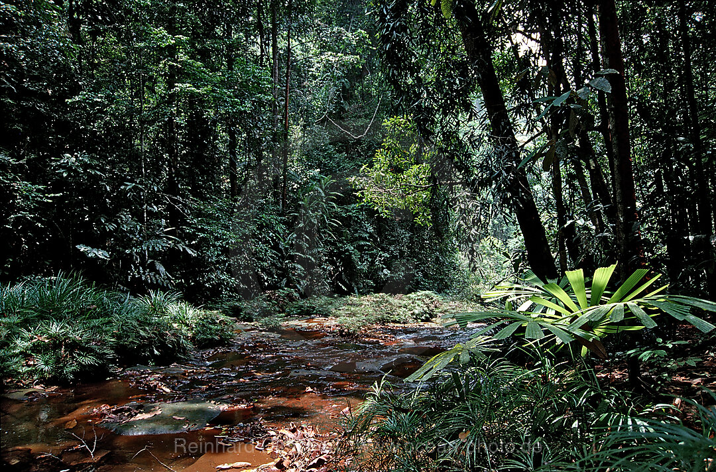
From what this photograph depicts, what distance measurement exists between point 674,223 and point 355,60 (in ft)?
35.4

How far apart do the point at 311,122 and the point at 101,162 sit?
851 centimetres

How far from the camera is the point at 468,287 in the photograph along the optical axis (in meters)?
14.5

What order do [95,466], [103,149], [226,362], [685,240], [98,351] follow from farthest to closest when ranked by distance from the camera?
[103,149], [226,362], [98,351], [685,240], [95,466]

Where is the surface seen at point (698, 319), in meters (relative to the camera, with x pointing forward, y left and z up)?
(1.23, -1.11, -0.27)

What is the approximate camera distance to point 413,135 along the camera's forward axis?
6316 mm

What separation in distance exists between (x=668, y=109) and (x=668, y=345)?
2.23 m

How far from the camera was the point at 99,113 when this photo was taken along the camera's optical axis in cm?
718

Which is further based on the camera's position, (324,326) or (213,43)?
(213,43)

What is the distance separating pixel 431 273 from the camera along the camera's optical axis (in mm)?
14289

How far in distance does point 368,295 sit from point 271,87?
22.1 ft

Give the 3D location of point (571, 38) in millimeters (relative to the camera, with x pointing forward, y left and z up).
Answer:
(3014, -1701, 1575)

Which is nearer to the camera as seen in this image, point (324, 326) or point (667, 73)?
point (667, 73)

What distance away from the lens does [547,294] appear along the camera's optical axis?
201cm

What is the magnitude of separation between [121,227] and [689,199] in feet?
25.7

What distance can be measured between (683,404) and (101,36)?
420 inches

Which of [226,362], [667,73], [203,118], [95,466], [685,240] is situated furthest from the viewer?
[203,118]

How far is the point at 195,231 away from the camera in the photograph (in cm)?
858

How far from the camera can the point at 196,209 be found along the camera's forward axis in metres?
8.77

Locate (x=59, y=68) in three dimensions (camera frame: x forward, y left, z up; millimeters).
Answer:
(6652, 5246, 2941)

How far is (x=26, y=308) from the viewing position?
172 inches

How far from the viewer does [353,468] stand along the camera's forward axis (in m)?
1.82

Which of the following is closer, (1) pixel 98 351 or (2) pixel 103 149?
(1) pixel 98 351
